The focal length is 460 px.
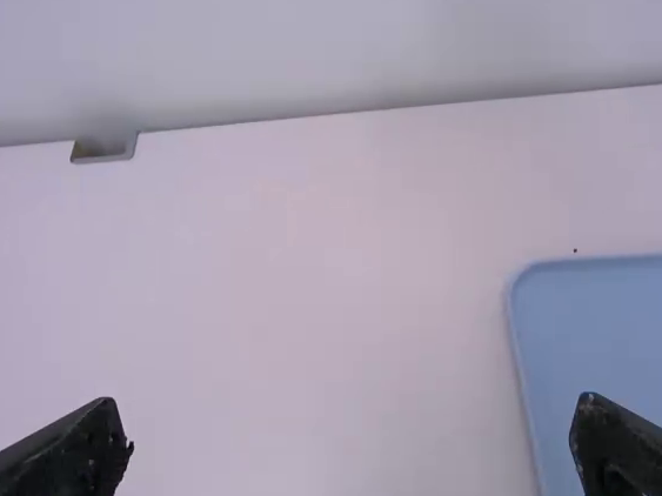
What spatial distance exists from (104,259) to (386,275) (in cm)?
23.9

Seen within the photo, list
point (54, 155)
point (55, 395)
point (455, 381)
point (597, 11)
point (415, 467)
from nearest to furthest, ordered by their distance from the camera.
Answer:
1. point (415, 467)
2. point (455, 381)
3. point (55, 395)
4. point (597, 11)
5. point (54, 155)

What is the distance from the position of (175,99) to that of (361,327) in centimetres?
29.0

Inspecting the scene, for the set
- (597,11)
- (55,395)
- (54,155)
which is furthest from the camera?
(54,155)

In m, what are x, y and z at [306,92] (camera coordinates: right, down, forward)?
(-0.024, -0.151, 0.449)

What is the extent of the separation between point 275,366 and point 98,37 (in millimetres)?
313

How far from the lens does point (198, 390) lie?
334 mm

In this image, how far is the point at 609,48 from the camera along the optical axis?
40.9 centimetres

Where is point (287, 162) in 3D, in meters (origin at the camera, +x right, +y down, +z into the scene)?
(-0.039, -0.078, 0.423)

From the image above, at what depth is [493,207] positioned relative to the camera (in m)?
0.376

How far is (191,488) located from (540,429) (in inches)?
9.17

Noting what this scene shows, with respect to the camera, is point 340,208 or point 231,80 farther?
point 231,80

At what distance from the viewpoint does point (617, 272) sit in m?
0.337

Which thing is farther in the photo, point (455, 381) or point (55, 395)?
point (55, 395)

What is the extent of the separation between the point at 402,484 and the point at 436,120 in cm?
30.7

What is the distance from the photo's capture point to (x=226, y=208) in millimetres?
406

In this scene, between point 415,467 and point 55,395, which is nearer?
point 415,467

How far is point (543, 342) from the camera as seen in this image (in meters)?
0.319

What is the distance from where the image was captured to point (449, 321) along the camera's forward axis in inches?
13.23

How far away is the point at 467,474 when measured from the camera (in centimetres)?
28.8

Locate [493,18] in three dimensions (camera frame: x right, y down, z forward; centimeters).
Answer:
(13.6, -19.3, 38.3)

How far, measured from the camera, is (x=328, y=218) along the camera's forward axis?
1.278 ft

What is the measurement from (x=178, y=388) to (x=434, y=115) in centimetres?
32.1
